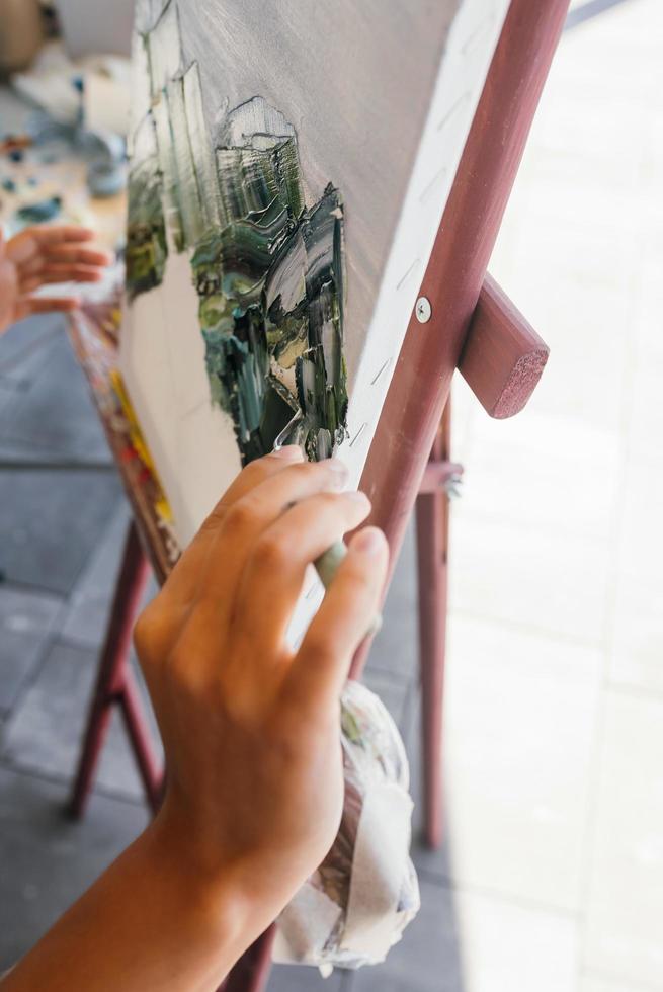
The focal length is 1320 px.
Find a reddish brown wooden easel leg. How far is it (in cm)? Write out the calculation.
Position in the image: (434, 630)
Opposite edges: (431, 845), (446, 405)
Size in the image = sqrt((446 - 431)^2 + (845 - 405)^2) = 440 px
Real size: about 50.0 cm
Depth = focal length * real size / size in the image = 1320 * 50.0 / 440 = 150.0 cm
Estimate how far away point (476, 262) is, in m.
0.899
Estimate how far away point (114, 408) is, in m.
1.519
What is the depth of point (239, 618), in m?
0.814
